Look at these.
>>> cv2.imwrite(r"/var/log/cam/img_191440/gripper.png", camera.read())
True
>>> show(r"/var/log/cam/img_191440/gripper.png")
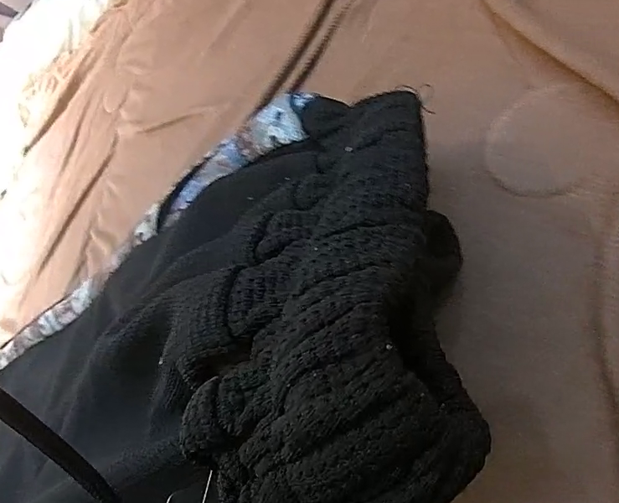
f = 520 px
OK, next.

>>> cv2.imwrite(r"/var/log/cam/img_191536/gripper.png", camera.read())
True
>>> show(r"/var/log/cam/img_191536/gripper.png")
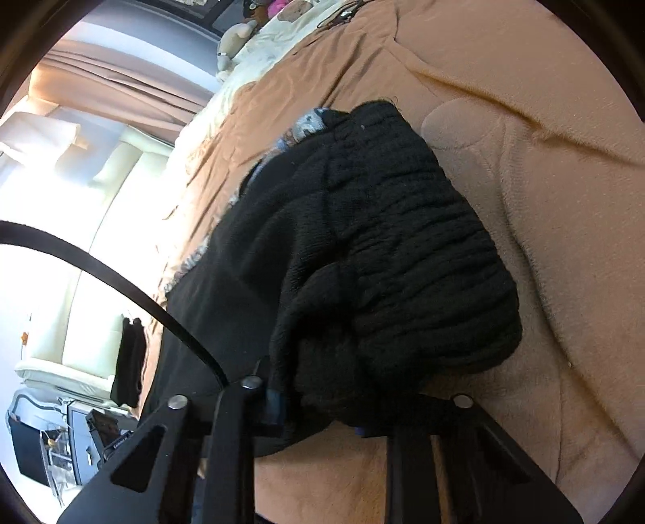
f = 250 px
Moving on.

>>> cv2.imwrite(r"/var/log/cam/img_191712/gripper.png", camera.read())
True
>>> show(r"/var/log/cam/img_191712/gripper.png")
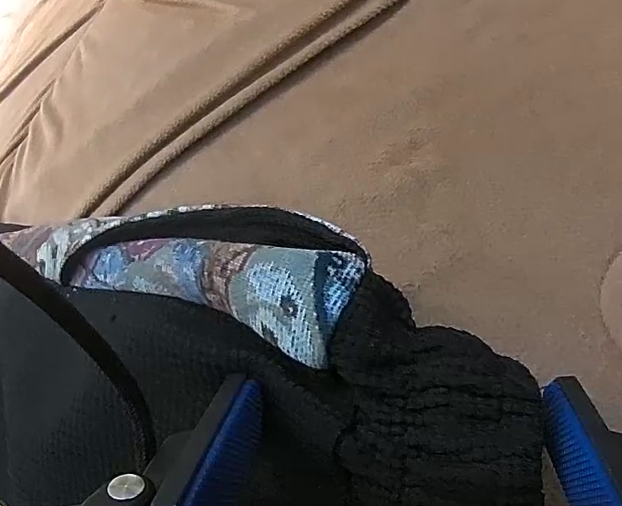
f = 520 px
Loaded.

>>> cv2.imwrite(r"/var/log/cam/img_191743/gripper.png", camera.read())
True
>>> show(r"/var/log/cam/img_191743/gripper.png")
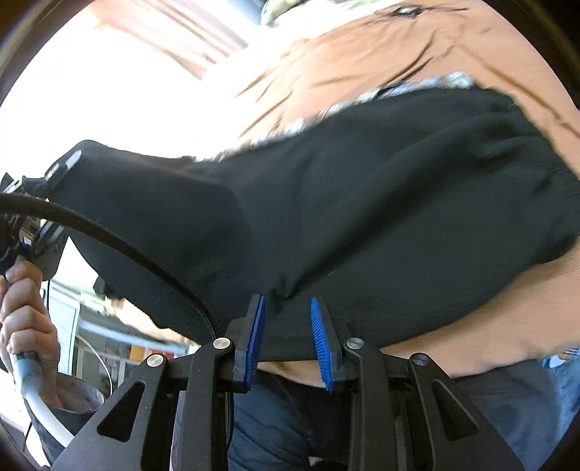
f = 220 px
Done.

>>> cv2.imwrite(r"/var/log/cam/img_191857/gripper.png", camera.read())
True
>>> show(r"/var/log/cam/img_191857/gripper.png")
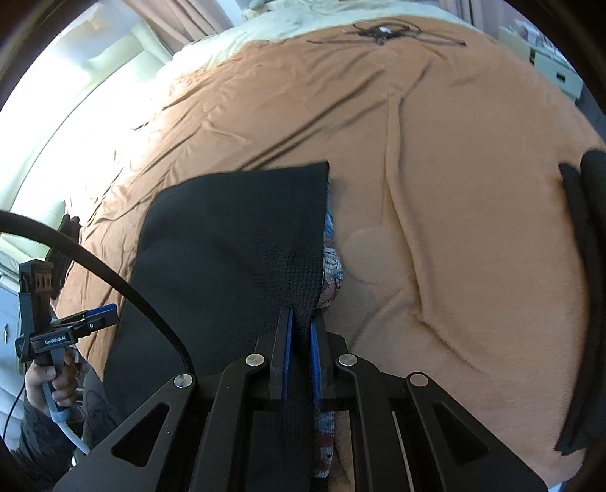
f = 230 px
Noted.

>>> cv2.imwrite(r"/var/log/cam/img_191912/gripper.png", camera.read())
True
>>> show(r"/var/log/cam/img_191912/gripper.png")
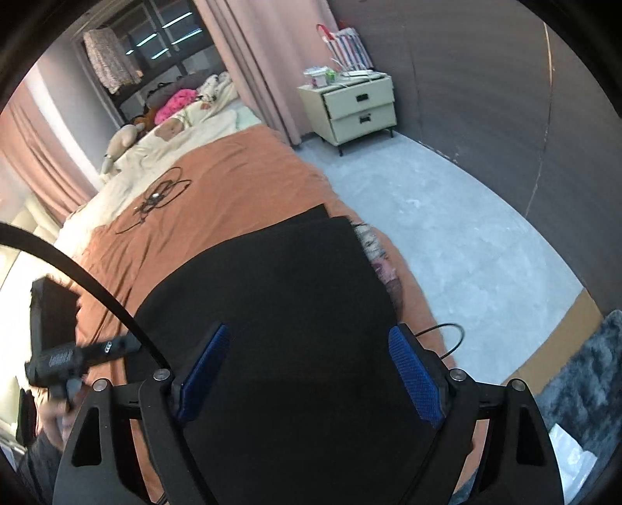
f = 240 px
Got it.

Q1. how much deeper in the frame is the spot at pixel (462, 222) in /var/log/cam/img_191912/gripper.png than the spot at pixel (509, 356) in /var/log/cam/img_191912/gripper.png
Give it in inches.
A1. 12.7 inches

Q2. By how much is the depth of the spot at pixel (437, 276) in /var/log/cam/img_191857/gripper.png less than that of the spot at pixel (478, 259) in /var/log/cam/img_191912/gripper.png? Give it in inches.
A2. 20.9 inches

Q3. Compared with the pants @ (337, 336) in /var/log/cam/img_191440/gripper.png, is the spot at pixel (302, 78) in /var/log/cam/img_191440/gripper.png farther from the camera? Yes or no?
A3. yes

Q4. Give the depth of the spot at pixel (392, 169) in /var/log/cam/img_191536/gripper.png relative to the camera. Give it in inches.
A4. 3.9 inches

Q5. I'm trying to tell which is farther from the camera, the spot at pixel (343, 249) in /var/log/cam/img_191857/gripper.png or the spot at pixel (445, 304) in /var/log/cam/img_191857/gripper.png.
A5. the spot at pixel (343, 249) in /var/log/cam/img_191857/gripper.png

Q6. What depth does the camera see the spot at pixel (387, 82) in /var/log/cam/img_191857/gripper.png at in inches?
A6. 10.8 inches

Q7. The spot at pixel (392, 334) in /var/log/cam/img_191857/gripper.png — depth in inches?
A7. 6.4 inches

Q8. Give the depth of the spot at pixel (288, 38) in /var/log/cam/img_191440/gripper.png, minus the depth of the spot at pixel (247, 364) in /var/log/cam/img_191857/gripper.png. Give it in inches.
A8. 10.3 inches

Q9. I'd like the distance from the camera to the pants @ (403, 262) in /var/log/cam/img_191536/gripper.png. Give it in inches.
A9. 3.3 inches

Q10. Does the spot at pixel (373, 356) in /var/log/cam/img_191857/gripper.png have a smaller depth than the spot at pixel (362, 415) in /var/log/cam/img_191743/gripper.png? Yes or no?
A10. no

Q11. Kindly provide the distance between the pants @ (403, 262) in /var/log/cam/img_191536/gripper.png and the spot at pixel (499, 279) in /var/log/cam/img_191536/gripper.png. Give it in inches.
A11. 1.4 inches

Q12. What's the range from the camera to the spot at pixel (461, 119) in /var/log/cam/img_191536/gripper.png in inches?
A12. 4.8 inches

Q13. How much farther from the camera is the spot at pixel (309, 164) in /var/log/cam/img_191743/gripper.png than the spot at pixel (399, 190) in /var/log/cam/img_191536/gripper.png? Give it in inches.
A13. 5.8 inches

